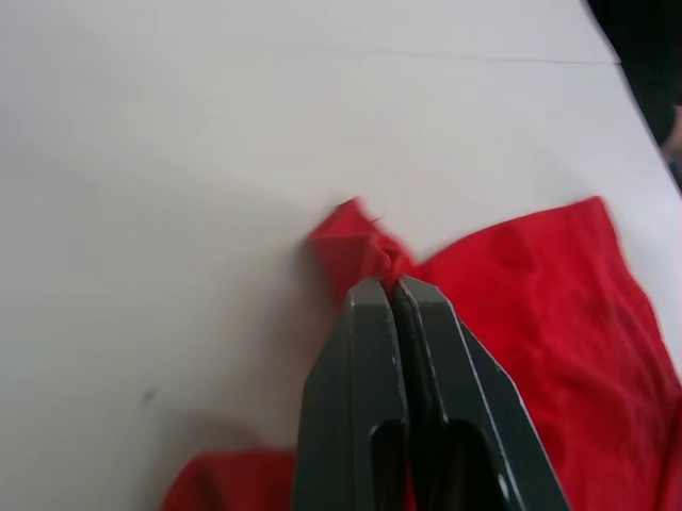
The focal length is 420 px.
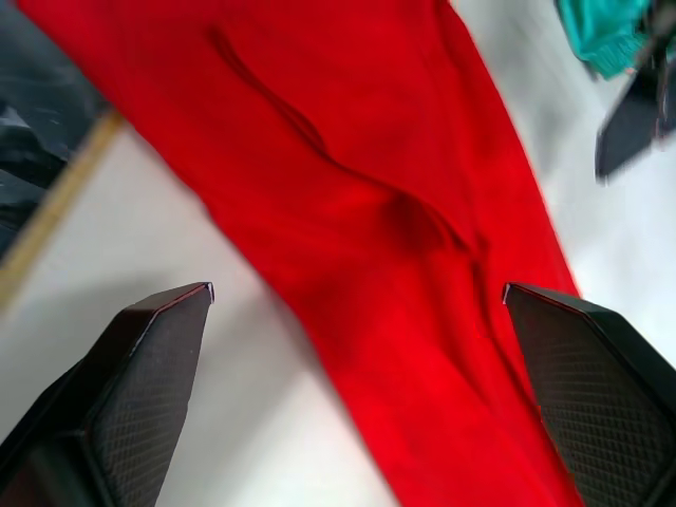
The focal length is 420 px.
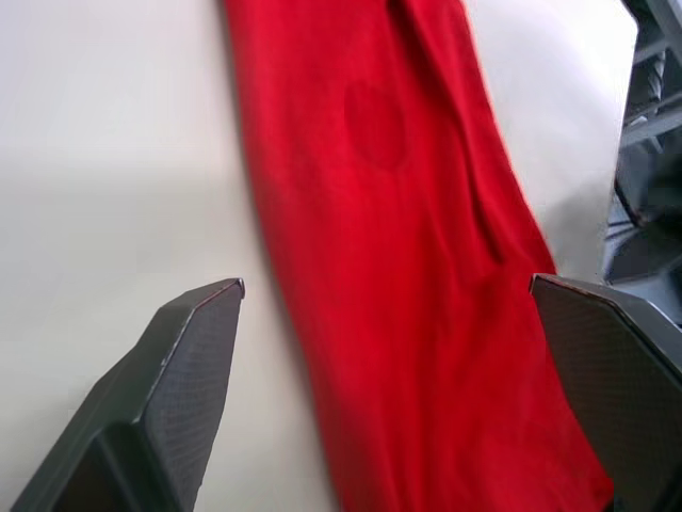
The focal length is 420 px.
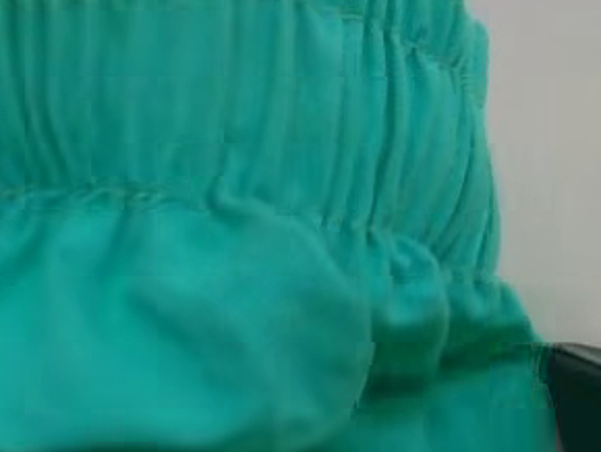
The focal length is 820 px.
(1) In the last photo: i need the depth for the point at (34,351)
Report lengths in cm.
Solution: 7.5 centimetres.
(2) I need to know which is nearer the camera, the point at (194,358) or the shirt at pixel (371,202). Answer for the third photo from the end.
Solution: The point at (194,358).
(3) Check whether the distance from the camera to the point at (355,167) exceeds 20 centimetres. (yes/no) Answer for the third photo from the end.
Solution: No.
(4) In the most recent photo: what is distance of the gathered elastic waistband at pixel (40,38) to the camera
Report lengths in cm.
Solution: 8.4 centimetres.
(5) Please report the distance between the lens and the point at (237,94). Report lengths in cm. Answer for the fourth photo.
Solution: 8.8 centimetres.
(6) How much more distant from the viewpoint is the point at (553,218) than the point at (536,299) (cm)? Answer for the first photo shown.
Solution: 4.5 centimetres.
